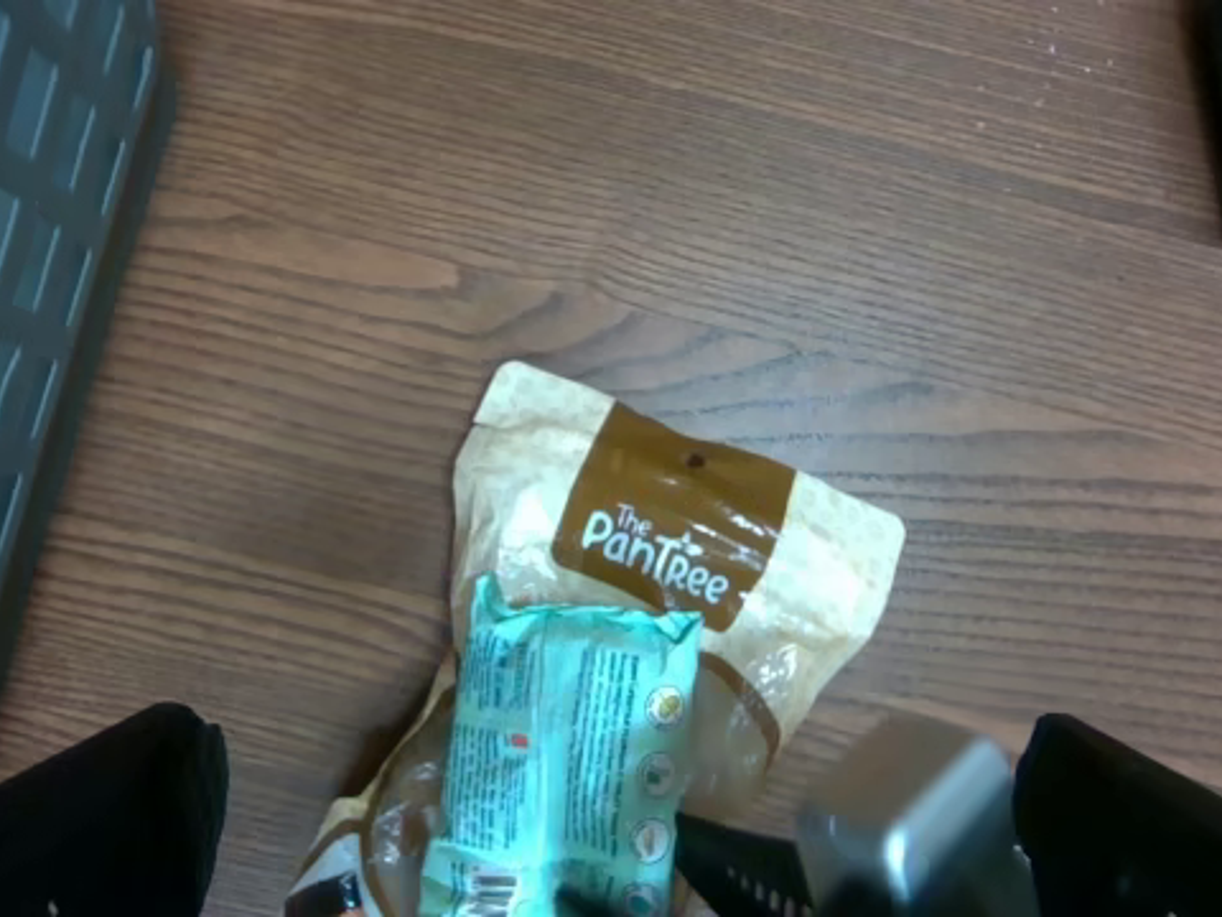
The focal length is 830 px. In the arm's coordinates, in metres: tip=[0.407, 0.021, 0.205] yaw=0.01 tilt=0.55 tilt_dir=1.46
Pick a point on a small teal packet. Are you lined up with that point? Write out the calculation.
Small teal packet: pixel (566, 773)
Going straight down, the gripper lands at: (560, 619)
Gap right in the image ≈ 0.003 m
Gap up in the image ≈ -0.044 m
Image right, in the arm's axes = (cos(yaw), sin(yaw)) = (cos(0.01), sin(0.01)) = (1.000, 0.010)
Image up, in the arm's axes = (-sin(yaw), cos(yaw)) = (-0.010, 1.000)
Move = gap right * image right + gap up * image up = 0.003 * (1.000, 0.010) + (-0.044) * (-0.010, 1.000) = (0.003, -0.044) m
Target = tip + move = (0.407, 0.021) + (0.003, -0.044) = (0.410, -0.023) m
Length of the move = sqrt(0.003^2 + (-0.044)^2) = 0.044 m
Lined up (within 0.02 m)? 0.044 >= 0.02, so no
